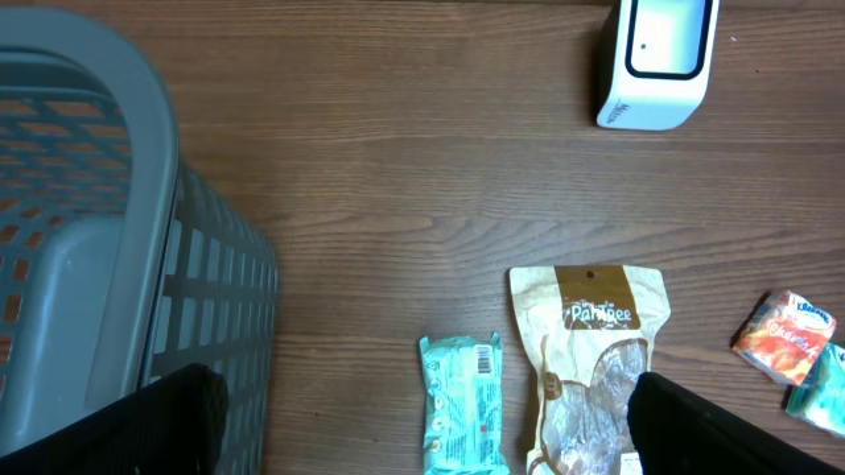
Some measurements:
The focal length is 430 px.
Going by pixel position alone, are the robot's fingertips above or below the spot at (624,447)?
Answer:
Above
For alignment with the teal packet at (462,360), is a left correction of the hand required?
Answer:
No
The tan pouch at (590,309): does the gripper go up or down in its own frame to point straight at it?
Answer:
Down
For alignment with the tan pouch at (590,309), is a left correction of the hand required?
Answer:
No
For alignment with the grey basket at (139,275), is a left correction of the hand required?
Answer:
Yes
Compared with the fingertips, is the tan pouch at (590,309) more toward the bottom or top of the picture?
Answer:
Top
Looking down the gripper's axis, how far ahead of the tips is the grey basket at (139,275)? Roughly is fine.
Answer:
4 cm
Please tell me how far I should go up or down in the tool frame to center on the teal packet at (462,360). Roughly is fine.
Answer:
Down: 20 cm
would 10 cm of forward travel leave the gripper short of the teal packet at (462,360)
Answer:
Yes
